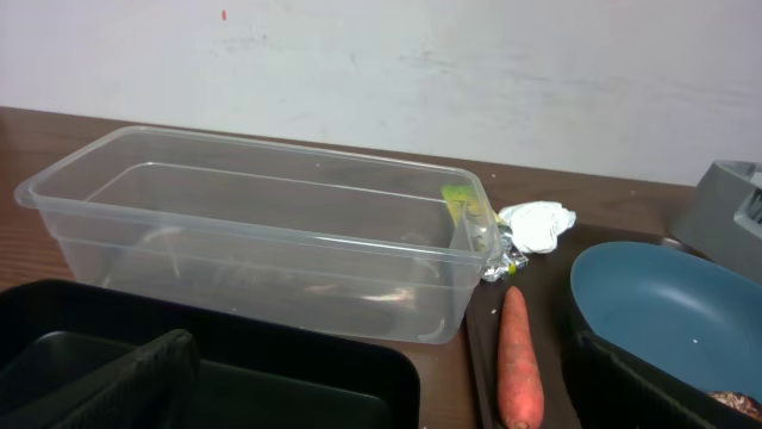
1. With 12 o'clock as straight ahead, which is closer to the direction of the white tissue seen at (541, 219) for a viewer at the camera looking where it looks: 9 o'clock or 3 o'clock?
3 o'clock.
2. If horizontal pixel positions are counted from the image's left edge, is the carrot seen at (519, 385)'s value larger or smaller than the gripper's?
Larger.
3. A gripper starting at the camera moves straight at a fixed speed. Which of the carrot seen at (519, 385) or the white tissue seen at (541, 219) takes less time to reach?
The carrot.
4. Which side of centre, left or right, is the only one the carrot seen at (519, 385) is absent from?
Left.
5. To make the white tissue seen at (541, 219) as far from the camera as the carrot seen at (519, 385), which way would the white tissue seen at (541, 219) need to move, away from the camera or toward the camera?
Toward the camera.
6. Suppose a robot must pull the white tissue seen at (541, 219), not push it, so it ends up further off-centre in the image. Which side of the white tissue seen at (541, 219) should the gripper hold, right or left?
Right.
